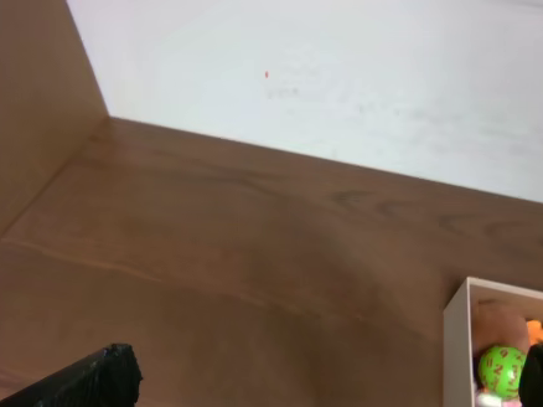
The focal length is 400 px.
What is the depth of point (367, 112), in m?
0.736
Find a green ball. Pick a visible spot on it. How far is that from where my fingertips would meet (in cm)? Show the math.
Where the fingertips would meet: at (319, 366), depth: about 9.5 cm
Green ball: at (502, 359), depth: about 49.0 cm
Ahead = object depth - fingertip depth = 49.0 - 9.5 = 39.5 cm
Right of the fingertips: about 22.1 cm
Down from the fingertips: about 13.1 cm
Straight-line distance = sqrt(ahead^2 + right^2 + down^2) = sqrt(39.5^2 + 22.1^2 + 13.1^2) = 47.1 cm
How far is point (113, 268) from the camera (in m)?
0.634
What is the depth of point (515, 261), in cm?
72.2
